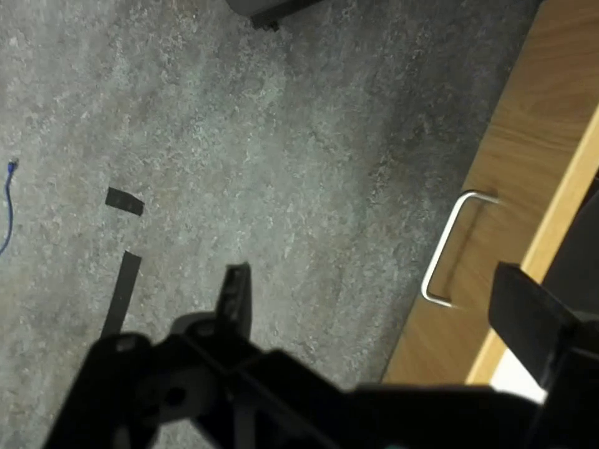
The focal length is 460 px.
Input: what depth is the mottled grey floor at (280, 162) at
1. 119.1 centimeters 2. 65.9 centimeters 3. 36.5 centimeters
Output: 1. 119.1 centimeters
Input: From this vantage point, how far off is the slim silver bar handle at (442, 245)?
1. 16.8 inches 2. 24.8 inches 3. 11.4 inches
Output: 1. 16.8 inches
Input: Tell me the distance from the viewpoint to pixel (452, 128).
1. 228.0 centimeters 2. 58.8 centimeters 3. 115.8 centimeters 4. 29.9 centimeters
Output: 3. 115.8 centimeters
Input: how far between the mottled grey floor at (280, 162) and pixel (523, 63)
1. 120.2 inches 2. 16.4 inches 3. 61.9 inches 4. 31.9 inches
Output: 4. 31.9 inches
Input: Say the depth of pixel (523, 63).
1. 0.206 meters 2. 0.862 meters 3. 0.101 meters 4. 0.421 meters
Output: 4. 0.421 meters
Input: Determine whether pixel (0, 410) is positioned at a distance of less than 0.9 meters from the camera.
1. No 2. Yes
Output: 1. No
